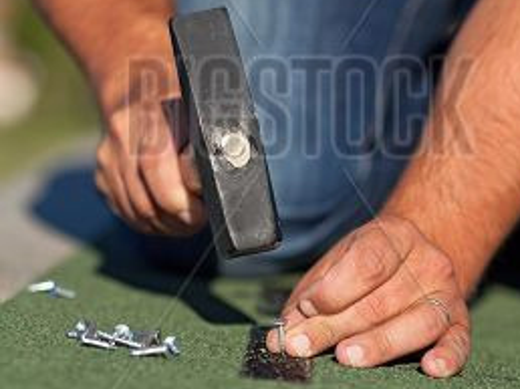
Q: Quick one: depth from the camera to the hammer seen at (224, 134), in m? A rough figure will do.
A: 0.80 m
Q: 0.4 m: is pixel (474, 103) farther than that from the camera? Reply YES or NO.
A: YES
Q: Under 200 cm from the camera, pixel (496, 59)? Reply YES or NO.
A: YES
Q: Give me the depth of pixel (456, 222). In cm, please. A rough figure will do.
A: 87 cm
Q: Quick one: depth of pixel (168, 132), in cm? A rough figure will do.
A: 89 cm
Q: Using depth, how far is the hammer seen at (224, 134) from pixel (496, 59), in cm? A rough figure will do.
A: 18 cm
